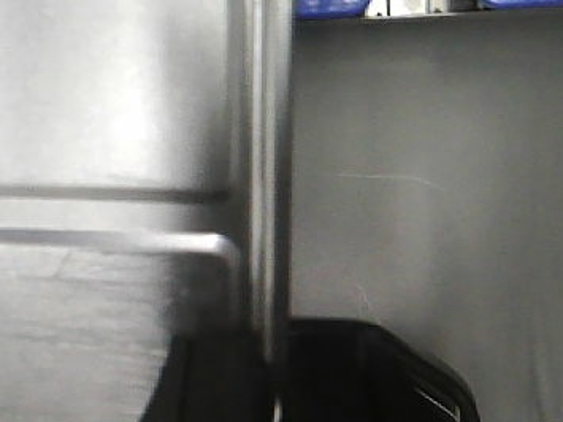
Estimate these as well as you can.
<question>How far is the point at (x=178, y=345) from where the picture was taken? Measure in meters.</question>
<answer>0.113 m.</answer>
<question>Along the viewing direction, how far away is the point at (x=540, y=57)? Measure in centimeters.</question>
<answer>93.9 cm.</answer>
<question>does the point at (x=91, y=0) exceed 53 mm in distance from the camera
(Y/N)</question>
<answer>Y.</answer>
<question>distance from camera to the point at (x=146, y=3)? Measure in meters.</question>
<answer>0.126 m.</answer>
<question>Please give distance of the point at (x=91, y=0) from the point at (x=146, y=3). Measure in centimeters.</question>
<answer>0.9 cm.</answer>
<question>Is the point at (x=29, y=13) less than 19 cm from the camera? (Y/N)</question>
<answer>Y.</answer>
